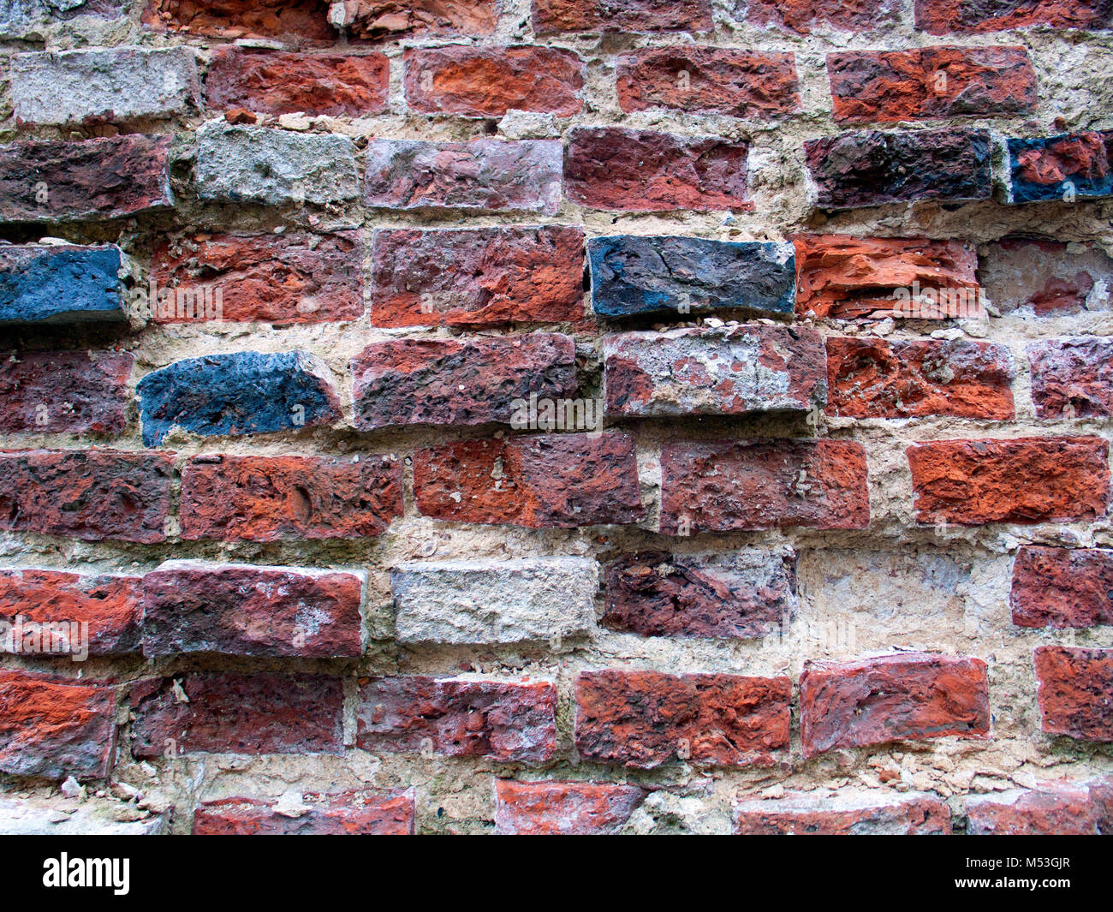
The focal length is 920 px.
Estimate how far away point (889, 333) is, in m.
0.707
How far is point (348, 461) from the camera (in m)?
0.690
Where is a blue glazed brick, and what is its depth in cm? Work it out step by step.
Position in the image: (690, 275)
Endpoints: (592, 273), (794, 277)
Size in pixels = sqrt((794 - 592)^2 + (277 - 273)^2) = 202 px
Physical size: about 14.9 cm
Depth = focal length * physical size / size in pixels = 920 * 14.9 / 202 = 67.9 cm
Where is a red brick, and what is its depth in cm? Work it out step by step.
Position in the image: (530, 482)
Endpoints: (414, 482), (637, 482)
Size in pixels = 637 - 414 = 223 px
Physical size: about 16.6 cm
Depth = focal length * physical size / size in pixels = 920 * 16.6 / 223 = 68.5 cm
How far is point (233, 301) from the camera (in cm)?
71.0
